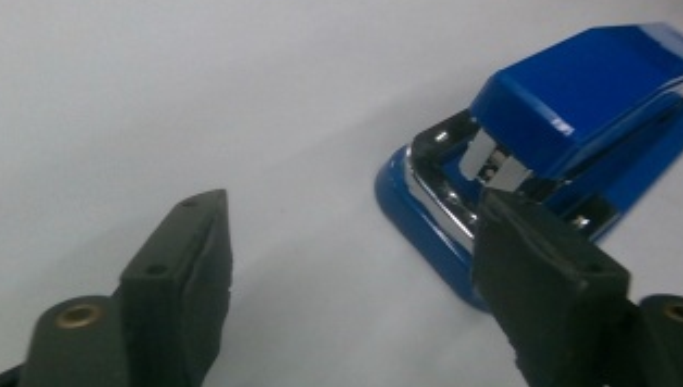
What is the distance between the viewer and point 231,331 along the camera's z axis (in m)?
0.112

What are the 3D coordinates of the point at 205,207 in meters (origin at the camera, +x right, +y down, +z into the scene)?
(-0.025, 0.003, 0.085)

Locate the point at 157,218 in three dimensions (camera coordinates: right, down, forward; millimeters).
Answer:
(-50, 7, 124)

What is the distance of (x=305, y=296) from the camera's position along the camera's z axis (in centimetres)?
12.1

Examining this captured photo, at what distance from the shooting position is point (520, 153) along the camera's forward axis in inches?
4.20

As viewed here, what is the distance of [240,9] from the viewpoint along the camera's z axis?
18.2 centimetres

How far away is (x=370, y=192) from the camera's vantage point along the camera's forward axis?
14.5cm

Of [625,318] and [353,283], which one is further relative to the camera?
[353,283]

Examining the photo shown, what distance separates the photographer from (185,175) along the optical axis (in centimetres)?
13.3

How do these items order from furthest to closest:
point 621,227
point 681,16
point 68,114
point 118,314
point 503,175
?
point 681,16 > point 621,227 > point 68,114 > point 503,175 > point 118,314

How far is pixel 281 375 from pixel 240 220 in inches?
1.69

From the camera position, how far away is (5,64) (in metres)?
0.141

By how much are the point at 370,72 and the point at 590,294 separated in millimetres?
127

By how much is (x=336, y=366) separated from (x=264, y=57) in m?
0.110

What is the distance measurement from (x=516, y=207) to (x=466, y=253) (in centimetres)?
4.1

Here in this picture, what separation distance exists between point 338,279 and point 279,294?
0.017 meters

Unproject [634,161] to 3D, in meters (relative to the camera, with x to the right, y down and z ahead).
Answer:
(0.095, -0.010, 0.161)

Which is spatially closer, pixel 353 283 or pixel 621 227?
pixel 353 283

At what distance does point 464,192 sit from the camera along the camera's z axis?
0.129 meters

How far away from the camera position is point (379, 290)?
0.127m

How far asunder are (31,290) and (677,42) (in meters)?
0.194

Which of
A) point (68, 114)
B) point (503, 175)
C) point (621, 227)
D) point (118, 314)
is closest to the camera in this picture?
point (118, 314)

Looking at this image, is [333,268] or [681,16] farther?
[681,16]
